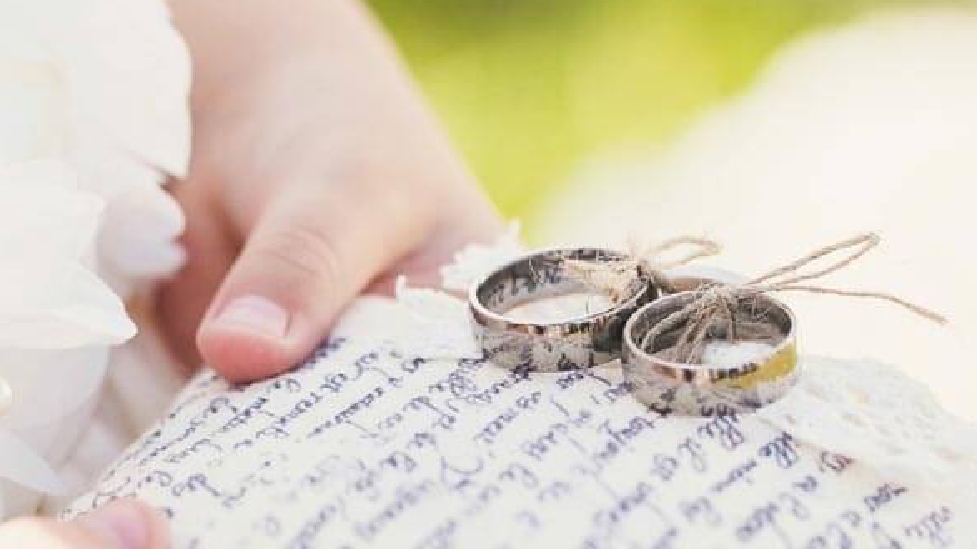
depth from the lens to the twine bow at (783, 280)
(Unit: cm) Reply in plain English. It's roughly 39.2 cm from the lens.
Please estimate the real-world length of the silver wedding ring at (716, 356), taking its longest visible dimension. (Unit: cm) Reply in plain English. I make the silver wedding ring at (716, 356) about 2.1 cm.
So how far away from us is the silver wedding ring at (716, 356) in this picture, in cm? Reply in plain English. It's 38.5 cm away.
